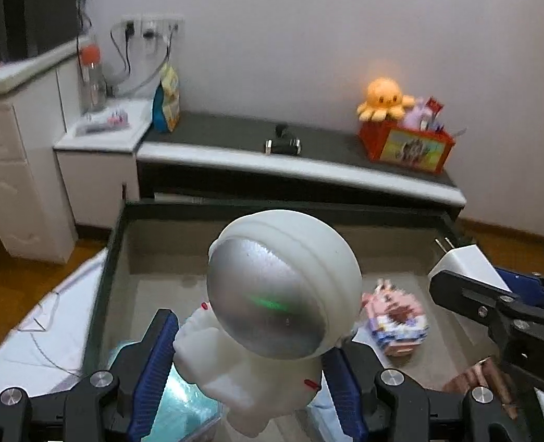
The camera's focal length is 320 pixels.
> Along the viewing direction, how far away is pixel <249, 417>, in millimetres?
85
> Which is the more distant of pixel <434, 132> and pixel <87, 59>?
pixel <434, 132>
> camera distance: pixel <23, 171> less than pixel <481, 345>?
No.
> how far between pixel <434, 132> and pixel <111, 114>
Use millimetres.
1205
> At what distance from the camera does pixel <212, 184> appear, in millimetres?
994
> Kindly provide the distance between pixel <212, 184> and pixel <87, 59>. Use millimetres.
662
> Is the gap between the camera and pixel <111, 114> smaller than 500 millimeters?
No.
